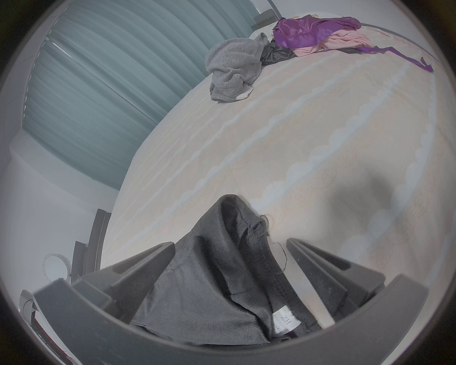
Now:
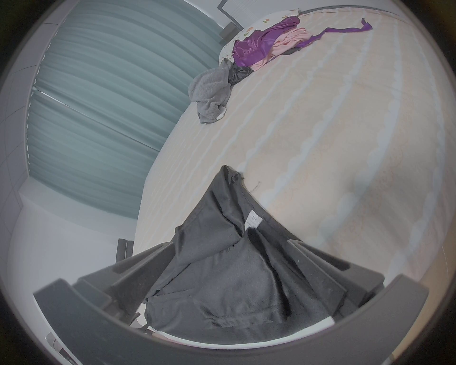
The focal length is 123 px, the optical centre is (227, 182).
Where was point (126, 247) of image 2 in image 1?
[104, 220]
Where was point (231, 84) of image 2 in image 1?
[262, 63]
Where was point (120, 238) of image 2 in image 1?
[100, 208]
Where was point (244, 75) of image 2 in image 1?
[283, 57]
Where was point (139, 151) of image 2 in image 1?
[136, 120]
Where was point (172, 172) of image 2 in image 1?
[161, 155]
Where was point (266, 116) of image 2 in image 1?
[327, 115]
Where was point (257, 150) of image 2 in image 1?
[312, 170]
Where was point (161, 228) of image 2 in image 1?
[134, 224]
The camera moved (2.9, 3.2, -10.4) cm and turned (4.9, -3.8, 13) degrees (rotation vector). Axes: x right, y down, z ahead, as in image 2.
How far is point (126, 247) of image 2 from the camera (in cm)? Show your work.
In image 1: (104, 220)
Lens distortion: too large to triangulate
Depth by eye ≈ 160.6 cm
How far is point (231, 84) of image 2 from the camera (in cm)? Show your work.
In image 1: (262, 63)
Lens distortion: too large to triangulate
Depth by eye ≈ 39.5 cm
